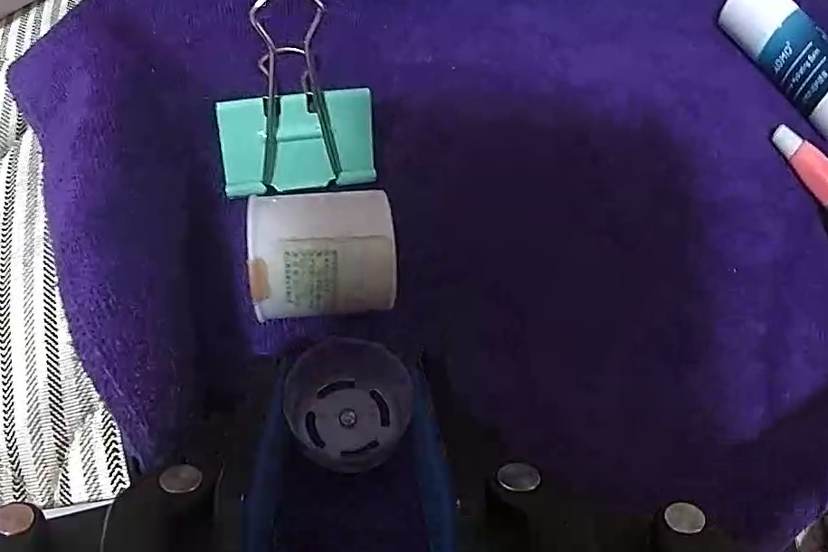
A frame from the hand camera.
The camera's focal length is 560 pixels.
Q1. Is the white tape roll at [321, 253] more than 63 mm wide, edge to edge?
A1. No

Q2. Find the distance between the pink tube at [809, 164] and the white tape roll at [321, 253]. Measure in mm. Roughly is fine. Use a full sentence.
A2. The direct distance between the pink tube at [809, 164] and the white tape roll at [321, 253] works out to 187 mm.

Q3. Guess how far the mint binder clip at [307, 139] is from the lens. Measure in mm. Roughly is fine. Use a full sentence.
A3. The scene depth at the mint binder clip at [307, 139] is 145 mm.

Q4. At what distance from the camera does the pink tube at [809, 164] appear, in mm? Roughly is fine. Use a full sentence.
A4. In camera coordinates, the pink tube at [809, 164] has a depth of 155 mm.

